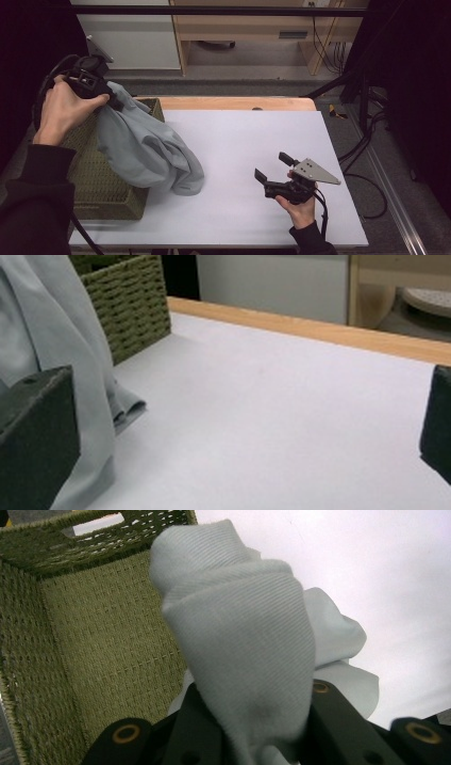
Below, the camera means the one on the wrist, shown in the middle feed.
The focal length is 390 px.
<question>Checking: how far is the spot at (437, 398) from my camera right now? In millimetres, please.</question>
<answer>The depth is 93 millimetres.</answer>
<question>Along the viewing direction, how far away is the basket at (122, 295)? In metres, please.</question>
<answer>I'd estimate 0.469 metres.</answer>
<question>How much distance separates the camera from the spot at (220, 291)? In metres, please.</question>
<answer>1.884 metres.</answer>
